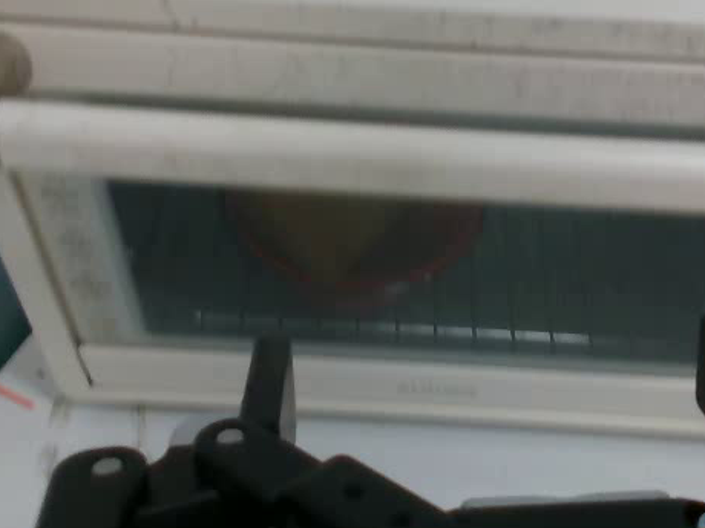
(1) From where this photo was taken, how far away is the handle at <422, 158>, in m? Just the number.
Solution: 0.335
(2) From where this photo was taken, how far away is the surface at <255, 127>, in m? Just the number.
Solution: 0.326
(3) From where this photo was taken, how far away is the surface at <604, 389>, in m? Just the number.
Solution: 0.515
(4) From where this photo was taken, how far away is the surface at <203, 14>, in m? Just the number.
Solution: 0.341
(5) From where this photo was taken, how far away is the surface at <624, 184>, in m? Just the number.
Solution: 0.343
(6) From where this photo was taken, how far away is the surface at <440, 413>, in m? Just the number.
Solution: 0.537
